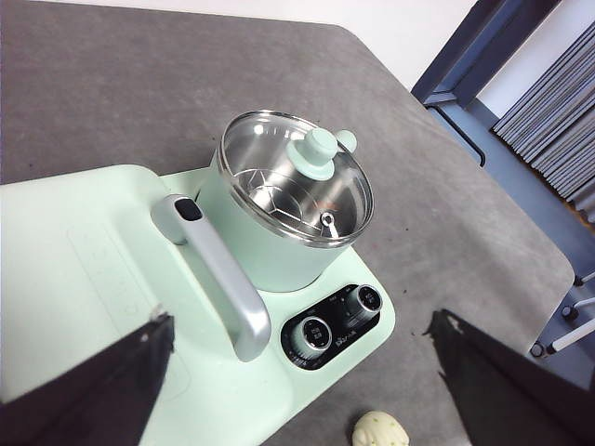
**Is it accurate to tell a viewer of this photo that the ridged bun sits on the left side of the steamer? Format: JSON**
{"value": "no"}

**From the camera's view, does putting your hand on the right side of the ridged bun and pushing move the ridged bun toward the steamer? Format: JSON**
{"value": "yes"}

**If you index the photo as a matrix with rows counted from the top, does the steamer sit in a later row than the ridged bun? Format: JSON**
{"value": "no"}

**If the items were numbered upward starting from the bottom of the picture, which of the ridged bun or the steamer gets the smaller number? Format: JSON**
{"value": "the ridged bun"}

